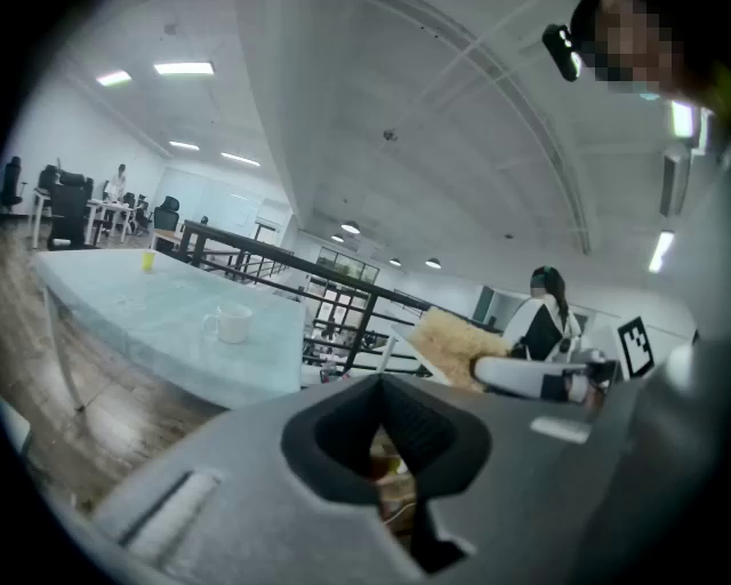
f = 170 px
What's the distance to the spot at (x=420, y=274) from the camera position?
The spot at (x=420, y=274) sits about 23.4 feet away.
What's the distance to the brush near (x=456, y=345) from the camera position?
The brush near (x=456, y=345) sits about 0.4 feet away.
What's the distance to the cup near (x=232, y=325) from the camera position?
The cup near (x=232, y=325) sits about 1.4 feet away.
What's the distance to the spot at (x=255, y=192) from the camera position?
The spot at (x=255, y=192) sits about 13.6 feet away.
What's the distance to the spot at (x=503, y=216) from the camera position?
The spot at (x=503, y=216) sits about 10.6 feet away.
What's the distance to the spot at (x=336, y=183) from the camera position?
The spot at (x=336, y=183) sits about 13.6 feet away.
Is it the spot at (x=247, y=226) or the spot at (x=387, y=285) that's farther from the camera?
The spot at (x=387, y=285) is further away.
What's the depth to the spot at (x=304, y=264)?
I'd say 3.8 feet.
